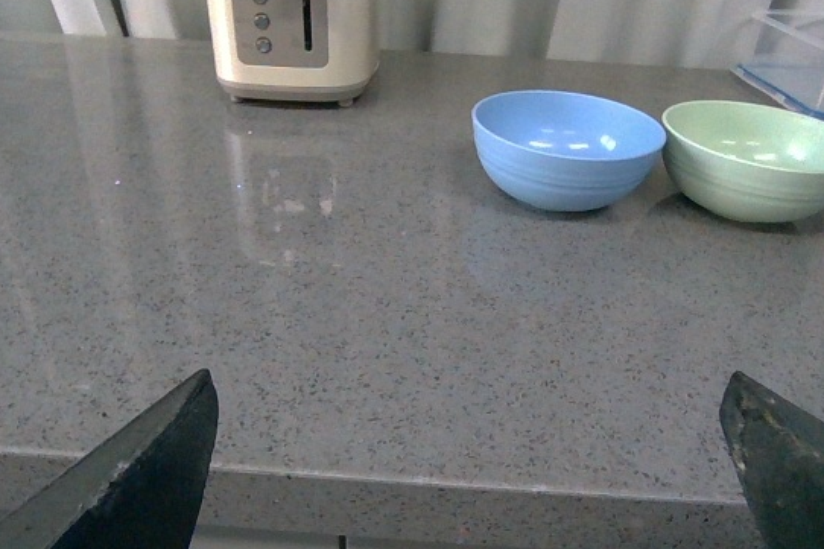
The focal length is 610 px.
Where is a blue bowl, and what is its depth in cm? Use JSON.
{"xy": [551, 134], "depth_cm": 47.7}
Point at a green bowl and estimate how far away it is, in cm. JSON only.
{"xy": [774, 174], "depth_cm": 36.8}
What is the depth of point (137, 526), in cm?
7.5
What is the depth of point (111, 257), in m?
0.356
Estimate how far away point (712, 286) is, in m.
0.357
